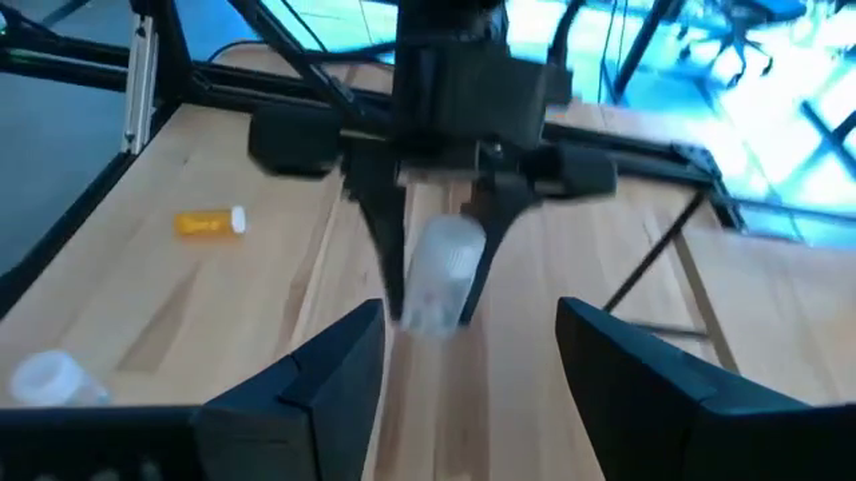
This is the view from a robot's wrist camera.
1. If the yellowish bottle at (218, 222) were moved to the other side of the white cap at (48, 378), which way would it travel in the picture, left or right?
left
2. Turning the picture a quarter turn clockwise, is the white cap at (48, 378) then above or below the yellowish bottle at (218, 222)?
above
